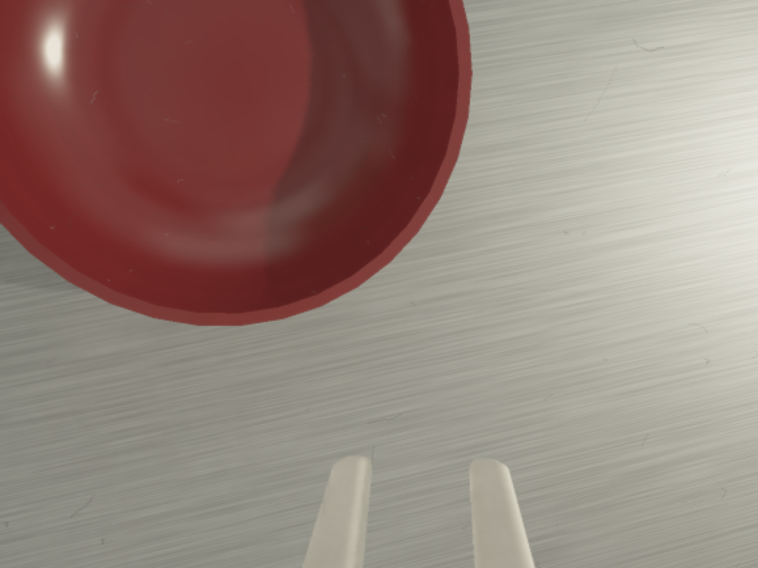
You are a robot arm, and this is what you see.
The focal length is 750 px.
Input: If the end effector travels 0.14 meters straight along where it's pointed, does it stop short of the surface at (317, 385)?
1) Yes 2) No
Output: 2) No
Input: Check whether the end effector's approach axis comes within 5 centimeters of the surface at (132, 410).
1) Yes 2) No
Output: 2) No
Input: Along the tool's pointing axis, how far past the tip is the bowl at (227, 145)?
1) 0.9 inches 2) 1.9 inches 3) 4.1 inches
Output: 3) 4.1 inches
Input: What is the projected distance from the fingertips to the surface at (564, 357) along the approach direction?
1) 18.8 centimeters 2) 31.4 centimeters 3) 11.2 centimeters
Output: 3) 11.2 centimeters
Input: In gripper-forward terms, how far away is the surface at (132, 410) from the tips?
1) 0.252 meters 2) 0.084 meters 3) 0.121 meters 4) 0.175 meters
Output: 2) 0.084 meters
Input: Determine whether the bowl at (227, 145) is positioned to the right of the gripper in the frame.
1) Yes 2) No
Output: 2) No
